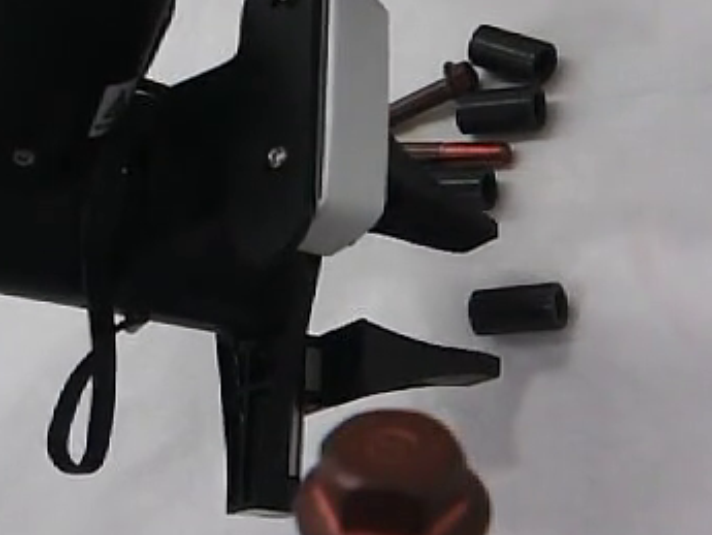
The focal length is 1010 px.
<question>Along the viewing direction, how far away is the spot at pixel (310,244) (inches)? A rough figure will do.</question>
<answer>About 10 inches.</answer>
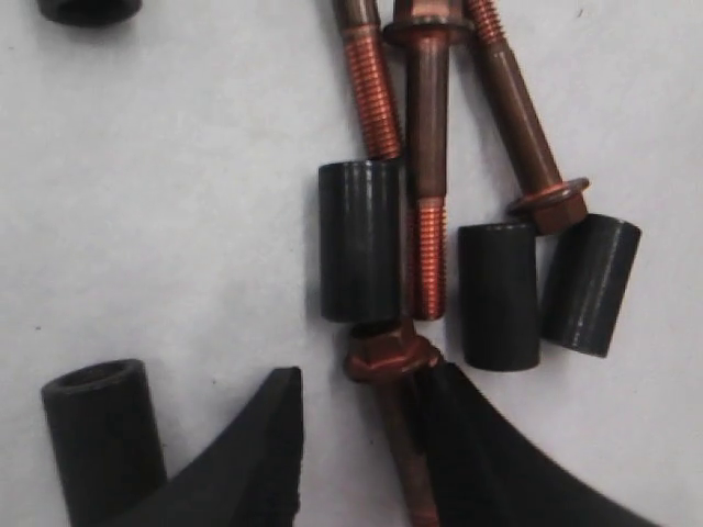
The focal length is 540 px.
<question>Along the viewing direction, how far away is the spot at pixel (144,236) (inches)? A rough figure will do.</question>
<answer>About 4 inches.</answer>
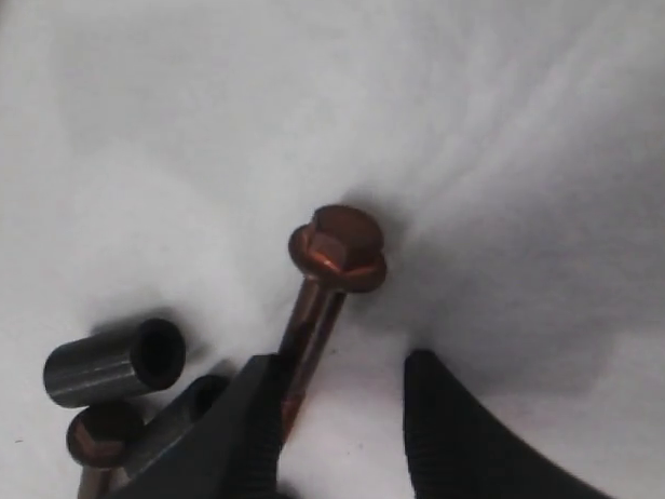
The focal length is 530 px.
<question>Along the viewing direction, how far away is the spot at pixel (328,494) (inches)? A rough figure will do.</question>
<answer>About 6 inches.</answer>
